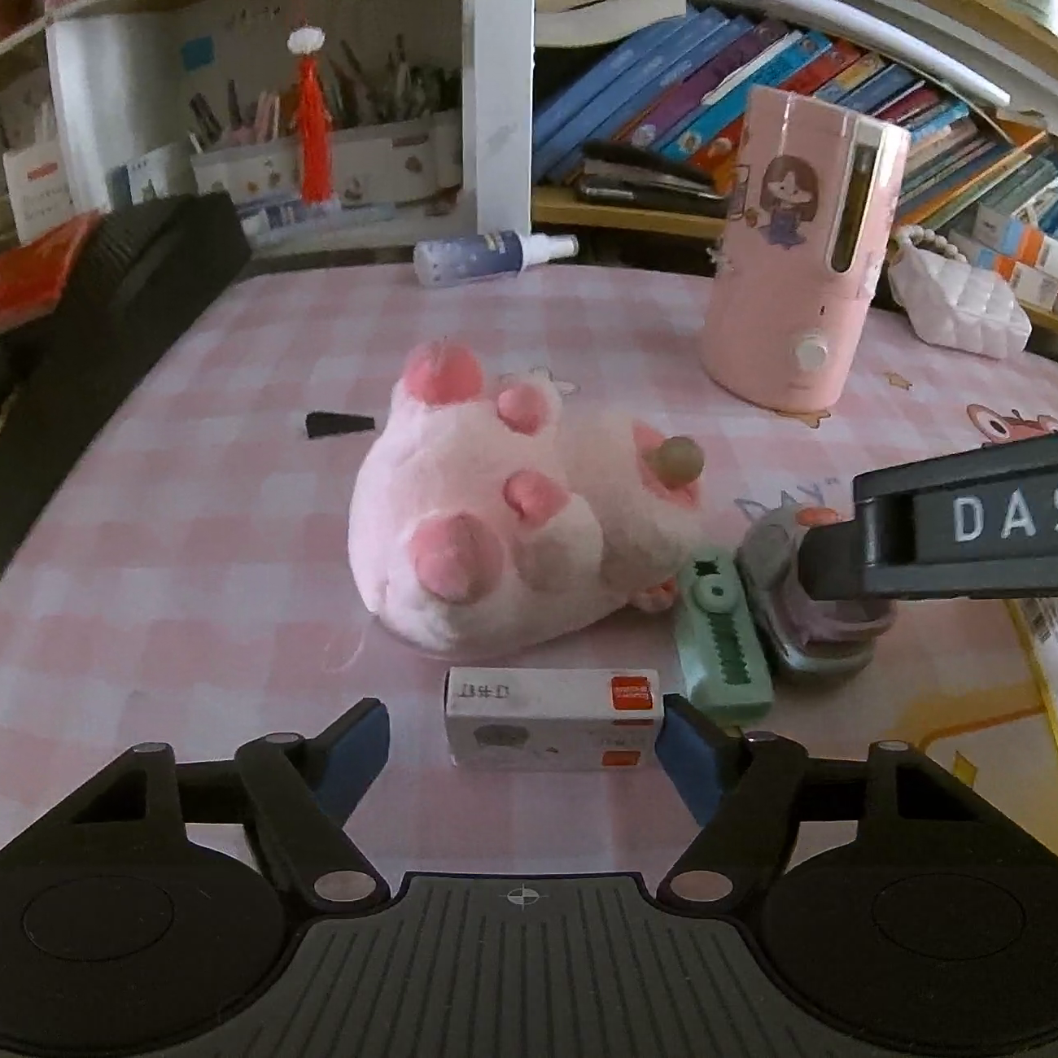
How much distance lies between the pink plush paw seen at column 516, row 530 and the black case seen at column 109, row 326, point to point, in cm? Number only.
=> 32.1
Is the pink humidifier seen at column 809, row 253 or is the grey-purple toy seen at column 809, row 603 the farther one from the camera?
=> pink humidifier
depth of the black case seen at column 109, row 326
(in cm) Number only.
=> 29.0
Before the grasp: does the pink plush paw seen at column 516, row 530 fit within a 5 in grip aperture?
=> yes
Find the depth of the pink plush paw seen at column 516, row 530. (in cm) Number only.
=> 15.0
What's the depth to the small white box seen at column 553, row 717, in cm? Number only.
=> 14.8
